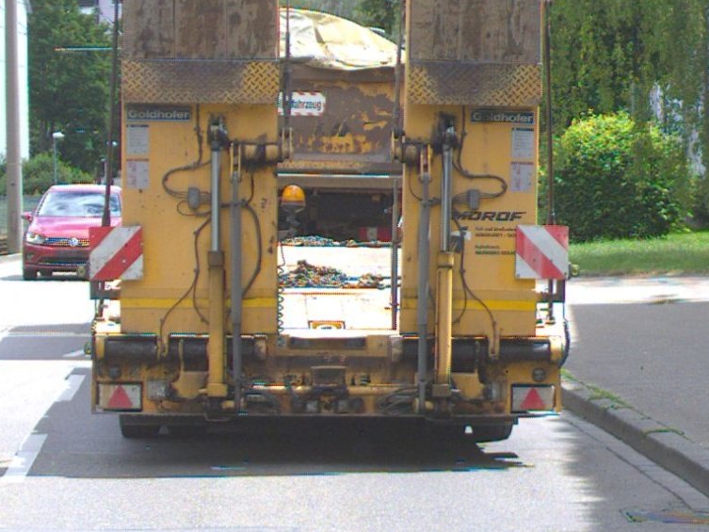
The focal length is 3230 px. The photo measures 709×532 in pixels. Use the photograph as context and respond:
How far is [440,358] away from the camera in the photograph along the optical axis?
1693 centimetres

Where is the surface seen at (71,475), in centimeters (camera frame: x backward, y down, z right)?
(-1737, 112, -152)

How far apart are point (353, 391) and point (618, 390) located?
21.4 feet

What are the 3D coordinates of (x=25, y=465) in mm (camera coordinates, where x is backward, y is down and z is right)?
(-18005, 1104, -1828)

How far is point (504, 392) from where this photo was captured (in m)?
16.9

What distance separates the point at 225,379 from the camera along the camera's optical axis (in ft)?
55.5

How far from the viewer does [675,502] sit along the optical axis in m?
16.0

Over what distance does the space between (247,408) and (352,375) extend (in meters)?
0.66

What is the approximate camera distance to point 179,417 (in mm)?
16924

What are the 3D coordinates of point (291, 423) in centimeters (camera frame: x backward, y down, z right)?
(-1698, 82, -33)

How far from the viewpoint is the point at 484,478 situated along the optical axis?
57.5 ft

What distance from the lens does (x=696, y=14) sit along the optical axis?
163ft

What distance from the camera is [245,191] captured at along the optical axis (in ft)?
54.3

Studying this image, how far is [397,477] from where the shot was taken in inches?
689
